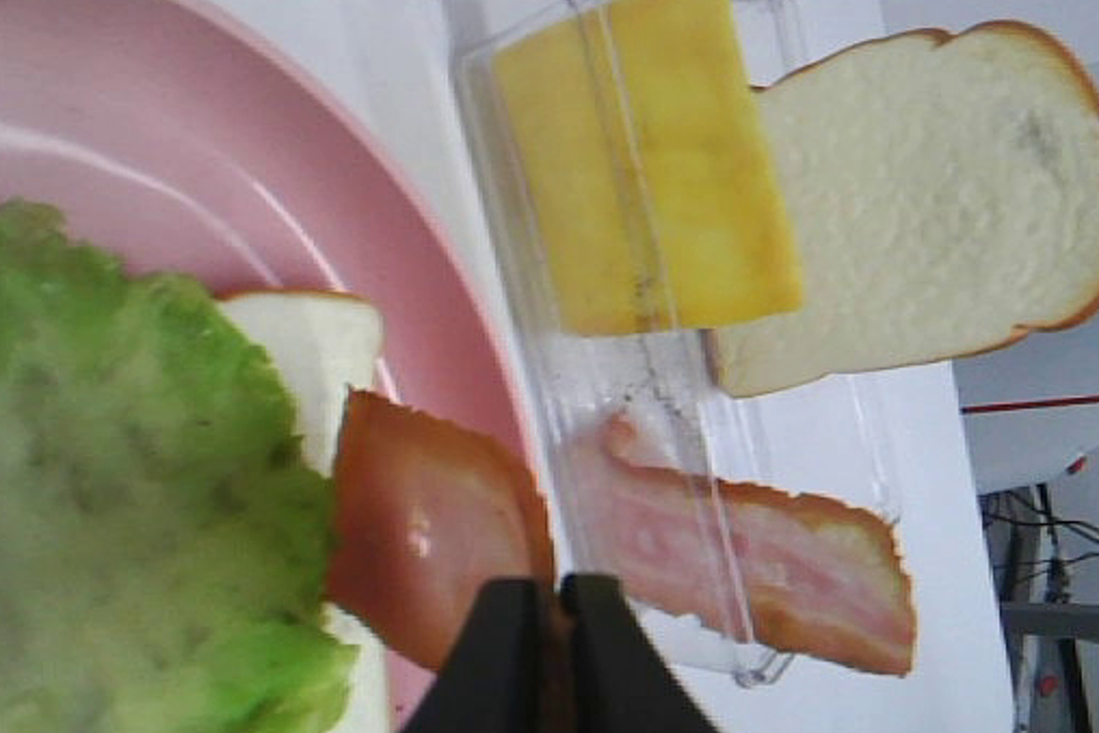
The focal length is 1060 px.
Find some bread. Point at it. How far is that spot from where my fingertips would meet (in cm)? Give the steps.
Where the fingertips would meet: pixel (538, 652), depth ≈ 12.1 cm
Bread: pixel (948, 165), depth ≈ 32.6 cm
Forward = object depth − fingertip depth = 32.6 − 12.1 = 20.5 cm
Right of the fingertips ≈ 12.5 cm
Down from the fingertips ≈ -9.5 cm
Straight-line distance = √(forward² + right² + down²) = √(20.5² + 12.5² + (-9.5)²) = 25.8 cm
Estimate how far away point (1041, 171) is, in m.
0.32
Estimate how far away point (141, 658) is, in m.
0.16
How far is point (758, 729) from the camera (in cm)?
39.2
